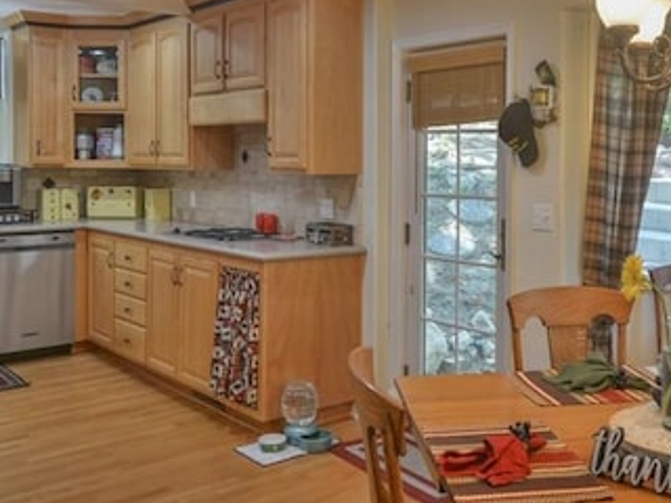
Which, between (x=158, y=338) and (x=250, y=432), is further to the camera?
(x=158, y=338)

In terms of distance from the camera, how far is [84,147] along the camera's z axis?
20.0 ft

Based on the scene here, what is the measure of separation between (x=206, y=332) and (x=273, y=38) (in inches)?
65.0

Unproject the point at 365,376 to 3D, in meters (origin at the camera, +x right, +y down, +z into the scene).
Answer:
(0.06, 0.23, 1.53)

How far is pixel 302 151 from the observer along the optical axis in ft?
13.6

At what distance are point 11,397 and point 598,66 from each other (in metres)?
3.74

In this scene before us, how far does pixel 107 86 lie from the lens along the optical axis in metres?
6.04

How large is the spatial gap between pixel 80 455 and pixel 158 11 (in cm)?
266

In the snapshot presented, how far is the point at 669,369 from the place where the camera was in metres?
1.66

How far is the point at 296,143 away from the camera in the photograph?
419 cm

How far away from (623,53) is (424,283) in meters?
2.44

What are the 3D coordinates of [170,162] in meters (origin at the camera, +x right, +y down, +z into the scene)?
(-1.09, -0.61, 5.43)

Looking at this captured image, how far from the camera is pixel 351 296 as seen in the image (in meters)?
4.31

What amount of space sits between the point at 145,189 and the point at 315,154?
2.63 meters

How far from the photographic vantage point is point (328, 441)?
3.91 metres

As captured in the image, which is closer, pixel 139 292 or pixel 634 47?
pixel 634 47

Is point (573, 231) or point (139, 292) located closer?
point (573, 231)

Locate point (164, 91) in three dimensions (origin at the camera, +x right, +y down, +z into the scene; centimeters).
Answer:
(-115, -110, 546)

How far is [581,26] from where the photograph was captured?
129 inches

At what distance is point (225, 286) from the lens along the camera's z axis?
430cm

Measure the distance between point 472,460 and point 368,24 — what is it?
3.03 metres

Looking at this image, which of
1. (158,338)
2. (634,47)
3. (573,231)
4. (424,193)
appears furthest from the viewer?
(158,338)

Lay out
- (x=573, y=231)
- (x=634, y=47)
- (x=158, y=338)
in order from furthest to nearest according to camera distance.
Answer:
(x=158, y=338)
(x=573, y=231)
(x=634, y=47)
